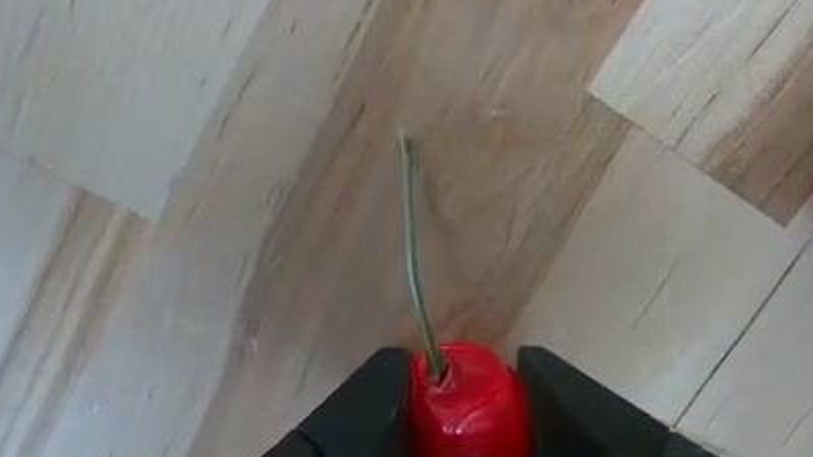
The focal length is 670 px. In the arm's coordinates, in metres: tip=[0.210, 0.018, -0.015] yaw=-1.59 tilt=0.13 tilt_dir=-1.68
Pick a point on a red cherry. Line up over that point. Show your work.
Red cherry: at (467, 429)
Going straight down, the gripper lands at: (474, 382)
Gap right in the image ≈ -0.005 m
Gap up in the image ≈ 0.004 m
Image right, in the arm's axes = (cos(yaw), sin(yaw)) = (cos(-1.59), sin(-1.59)) = (-0.019, -1.000)
Image up, in the arm's axes = (-sin(yaw), cos(yaw)) = (1.000, -0.019)
Move = gap right × image right + gap up × image up = -0.005 × (-0.019, -1.000) + 0.004 × (1.000, -0.019) = (0.004, 0.005) m
Target = tip + move = (0.210, 0.018) + (0.004, 0.005) = (0.214, 0.023) m
Length of the move = √(0.004² + 0.005²) = 0.006 m
Already lined up (within 0.02 m)? 0.006 < 0.02, so yes
